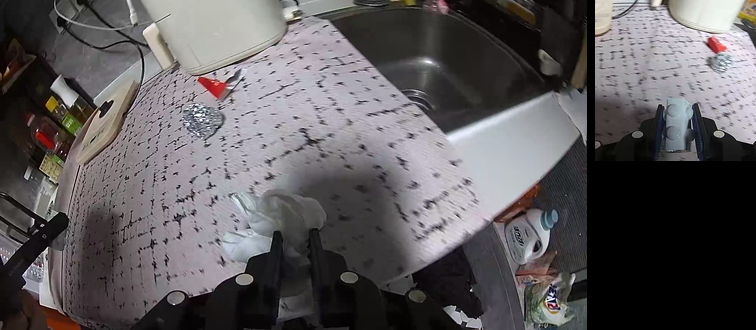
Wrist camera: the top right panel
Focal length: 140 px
Input: What's the depth of the crumpled foil ball at column 720, row 62 in this frame (inches)? Answer in a sentence.
Output: Along the camera's viewing axis, the crumpled foil ball at column 720, row 62 is 11.1 inches out.
Input: How much further from the lens than the pale blister pack at column 677, row 125 is the patterned mat at column 596, row 72 (inches)? Answer in a sentence.
Output: The extra depth of the patterned mat at column 596, row 72 over the pale blister pack at column 677, row 125 is 5.0 inches.
Input: Judging from the image, how far is the torn red wrapper at column 716, row 44 from the crumpled foil ball at column 720, row 62 (inches)? Answer in a sentence.
Output: The real-world distance between the torn red wrapper at column 716, row 44 and the crumpled foil ball at column 720, row 62 is approximately 2.7 inches.
